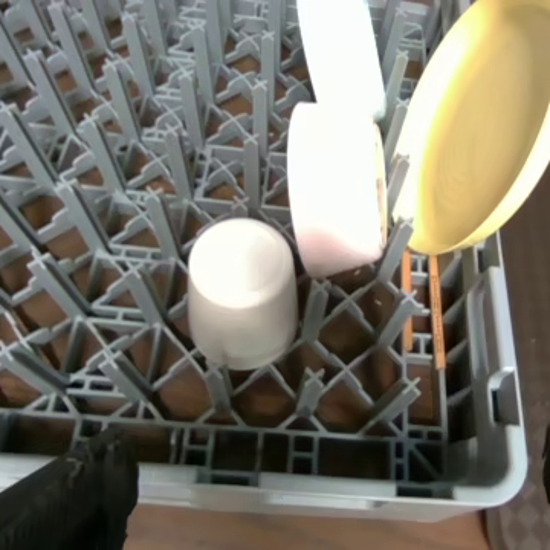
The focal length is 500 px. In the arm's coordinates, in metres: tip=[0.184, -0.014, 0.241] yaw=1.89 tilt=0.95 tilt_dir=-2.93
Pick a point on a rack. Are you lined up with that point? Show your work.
Rack: at (28, 229)
Where the gripper would land, going straight down: (280, 503)
Gap right in the image ≈ -0.189 m
Gap up in the image ≈ 0.181 m
Image right, in the arm's axes = (cos(yaw), sin(yaw)) = (cos(1.89), sin(1.89)) = (-0.314, 0.949)
Image up, in the arm's axes = (-sin(yaw), cos(yaw)) = (-0.949, -0.314)
Move = gap right × image right + gap up × image up = -0.189 × (-0.314, 0.949) + 0.181 × (-0.949, -0.314) = (-0.112, -0.236) m
Target = tip + move = (0.184, -0.014) + (-0.112, -0.236) = (0.072, -0.250) m
Distance to move = √((-0.112)² + (-0.236)²) = 0.261 m
Lined up (within 0.02 m)? 0.261 ≥ 0.02, so no
